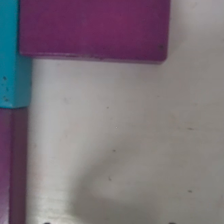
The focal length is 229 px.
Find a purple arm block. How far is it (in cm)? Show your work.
Position in the image: (94, 16)
Endpoints: (18, 16), (169, 20)
Size in the image = √((169 − 18)² + (20 − 16)²) = 151 px
Real size ≈ 5.9 cm
Distance from the camera = focal length × real size ÷ size in the image = 229 × 5.9 ÷ 151 = 8.9 cm
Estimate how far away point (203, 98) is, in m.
0.097
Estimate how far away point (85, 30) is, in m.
0.088
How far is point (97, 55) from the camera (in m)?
0.088
